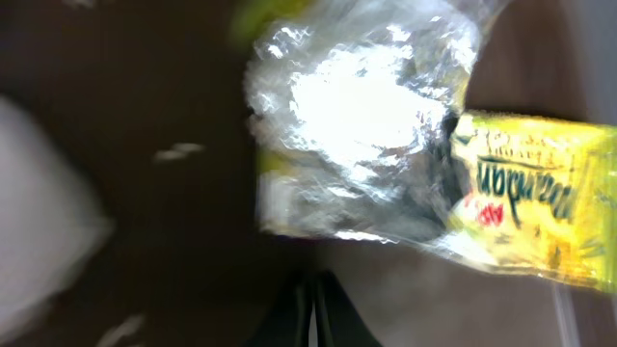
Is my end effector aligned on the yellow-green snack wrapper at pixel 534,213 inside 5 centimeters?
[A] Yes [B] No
B
